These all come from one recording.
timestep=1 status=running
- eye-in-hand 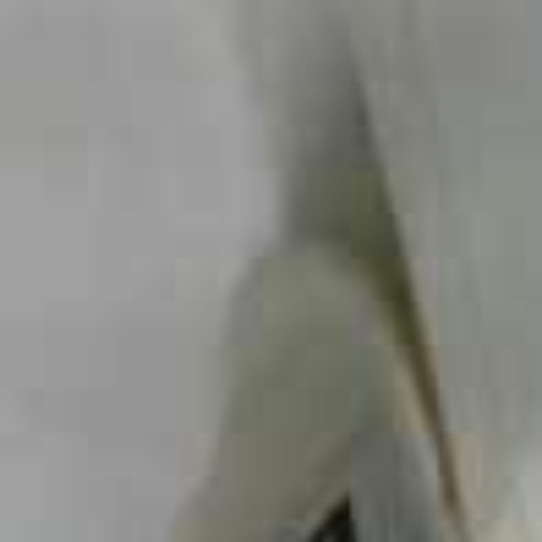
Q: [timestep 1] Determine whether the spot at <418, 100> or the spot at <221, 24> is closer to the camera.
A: It's the spot at <418, 100>.
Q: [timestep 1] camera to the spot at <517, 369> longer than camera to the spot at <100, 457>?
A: nope
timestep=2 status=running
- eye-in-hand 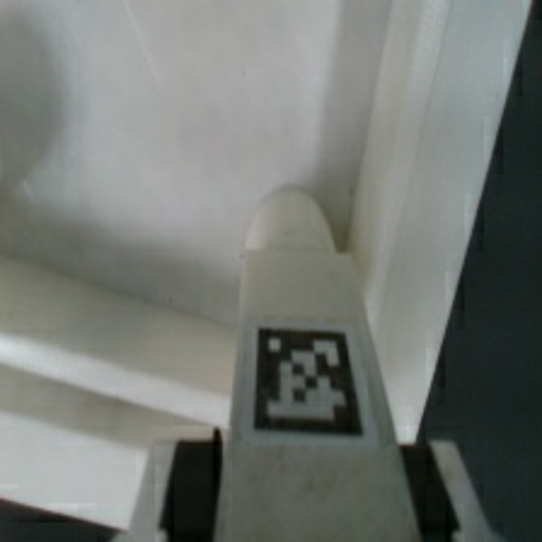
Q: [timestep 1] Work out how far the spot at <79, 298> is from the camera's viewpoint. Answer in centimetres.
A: The depth is 13.9 centimetres.
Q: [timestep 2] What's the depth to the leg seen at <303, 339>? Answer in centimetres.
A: 7.8 centimetres from the camera.
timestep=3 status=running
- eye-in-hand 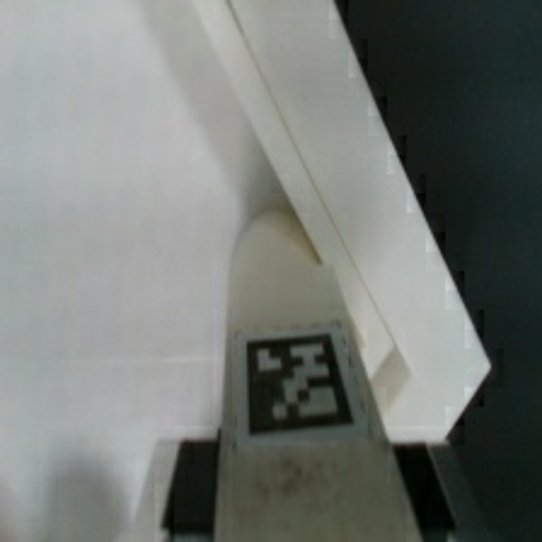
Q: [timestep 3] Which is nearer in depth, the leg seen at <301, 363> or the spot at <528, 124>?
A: That would be the leg seen at <301, 363>.
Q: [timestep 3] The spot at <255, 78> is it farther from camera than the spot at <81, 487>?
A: nope
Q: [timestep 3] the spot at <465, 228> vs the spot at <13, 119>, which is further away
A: My answer is the spot at <465, 228>.
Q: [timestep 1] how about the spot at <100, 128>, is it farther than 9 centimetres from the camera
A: yep
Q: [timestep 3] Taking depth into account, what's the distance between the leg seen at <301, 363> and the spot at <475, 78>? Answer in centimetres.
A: Approximately 10.0 centimetres.
